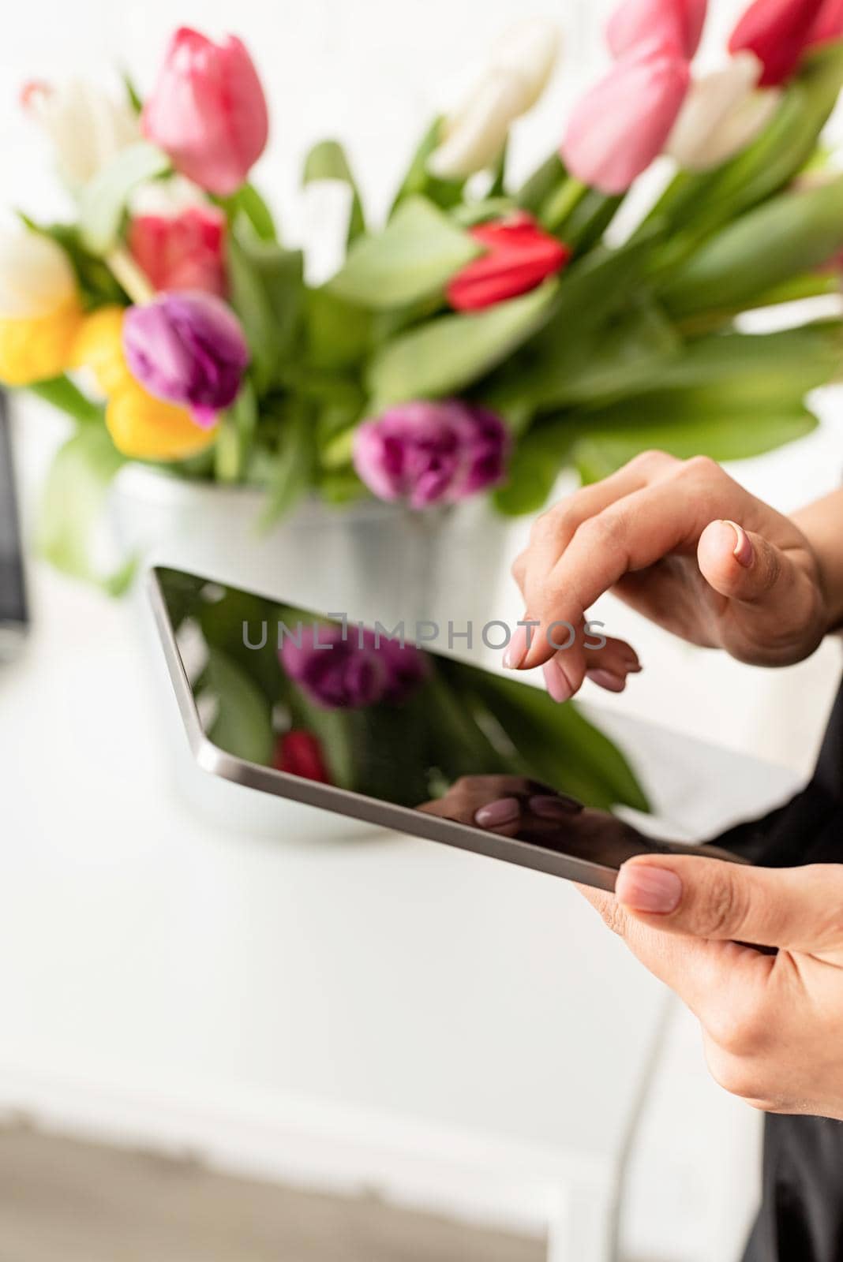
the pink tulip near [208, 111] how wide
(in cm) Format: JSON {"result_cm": 4.7}
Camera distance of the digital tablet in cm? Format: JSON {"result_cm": 59.5}
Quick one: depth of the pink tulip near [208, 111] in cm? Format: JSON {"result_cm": 66.5}
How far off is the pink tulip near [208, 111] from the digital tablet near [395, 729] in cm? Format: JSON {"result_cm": 24.8}
